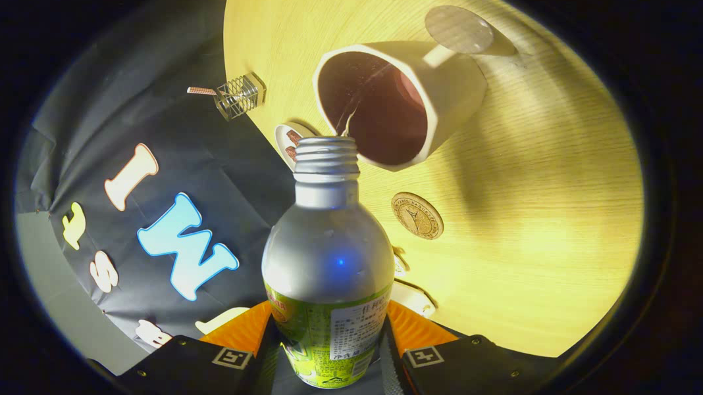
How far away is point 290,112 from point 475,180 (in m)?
0.394

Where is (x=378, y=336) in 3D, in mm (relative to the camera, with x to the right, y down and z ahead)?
(18, 90, 99)

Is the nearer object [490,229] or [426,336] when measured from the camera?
[426,336]

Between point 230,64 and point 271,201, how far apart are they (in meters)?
0.535

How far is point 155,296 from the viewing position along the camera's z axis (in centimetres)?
48.0

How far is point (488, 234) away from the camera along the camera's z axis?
28.3cm

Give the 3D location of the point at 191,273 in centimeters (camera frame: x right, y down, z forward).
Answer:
(-55.9, 29.8, 55.8)

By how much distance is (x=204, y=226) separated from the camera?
604 millimetres

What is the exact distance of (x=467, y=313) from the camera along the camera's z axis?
0.472 meters

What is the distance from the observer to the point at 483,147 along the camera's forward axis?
8.37 inches

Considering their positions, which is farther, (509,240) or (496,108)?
(509,240)

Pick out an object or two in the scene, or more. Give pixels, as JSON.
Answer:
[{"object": "cup", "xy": [393, 104]}]

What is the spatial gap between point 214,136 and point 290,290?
80.0 centimetres

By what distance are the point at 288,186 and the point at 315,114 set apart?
0.395 meters

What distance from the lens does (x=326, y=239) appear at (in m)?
0.079

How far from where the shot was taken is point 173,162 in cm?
58.0

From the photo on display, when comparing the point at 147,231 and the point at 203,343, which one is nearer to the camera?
the point at 203,343

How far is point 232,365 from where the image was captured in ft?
0.152
